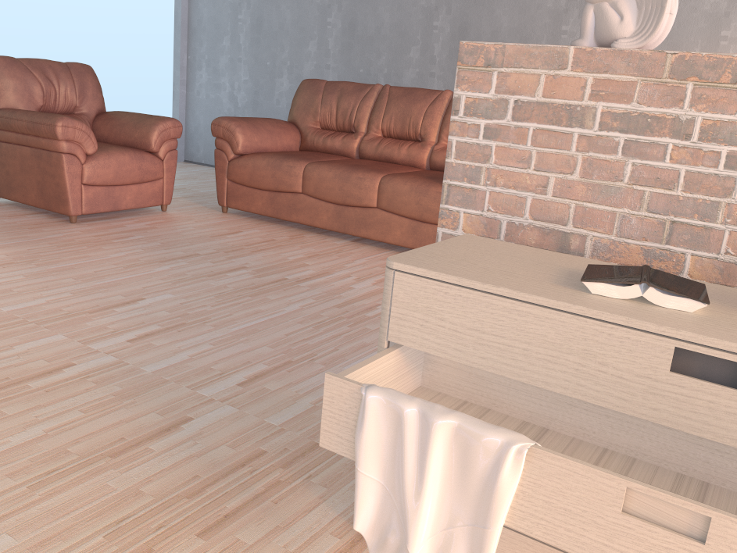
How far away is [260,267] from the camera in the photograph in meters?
3.52

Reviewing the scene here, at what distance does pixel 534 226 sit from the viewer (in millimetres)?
1639

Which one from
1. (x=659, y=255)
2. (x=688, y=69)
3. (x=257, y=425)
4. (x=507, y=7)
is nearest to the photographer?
(x=688, y=69)

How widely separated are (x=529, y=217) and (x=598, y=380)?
58 centimetres

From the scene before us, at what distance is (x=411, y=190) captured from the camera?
12.9ft

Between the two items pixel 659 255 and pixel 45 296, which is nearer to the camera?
pixel 659 255

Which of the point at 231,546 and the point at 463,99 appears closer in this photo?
the point at 231,546

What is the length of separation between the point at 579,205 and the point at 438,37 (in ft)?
14.3

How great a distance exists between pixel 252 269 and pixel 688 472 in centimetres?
254

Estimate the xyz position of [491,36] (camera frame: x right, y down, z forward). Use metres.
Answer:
(0.95, -1.85, 5.33)

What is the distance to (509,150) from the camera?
164 cm

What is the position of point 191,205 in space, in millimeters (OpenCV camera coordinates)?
(-1282, -517, 4988)

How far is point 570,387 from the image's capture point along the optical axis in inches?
46.6

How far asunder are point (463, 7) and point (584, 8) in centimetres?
414

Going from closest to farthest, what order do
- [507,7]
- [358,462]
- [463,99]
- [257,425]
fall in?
[358,462] → [463,99] → [257,425] → [507,7]

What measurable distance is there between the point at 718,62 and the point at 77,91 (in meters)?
4.23

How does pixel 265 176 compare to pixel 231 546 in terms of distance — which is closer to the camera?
pixel 231 546

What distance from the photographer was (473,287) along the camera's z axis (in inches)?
49.1

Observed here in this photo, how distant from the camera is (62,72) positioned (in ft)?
15.0

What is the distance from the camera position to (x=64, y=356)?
7.35 feet

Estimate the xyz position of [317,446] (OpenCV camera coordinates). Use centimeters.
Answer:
(-13, 45, 184)

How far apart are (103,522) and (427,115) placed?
366 cm

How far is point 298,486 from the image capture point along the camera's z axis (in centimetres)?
165
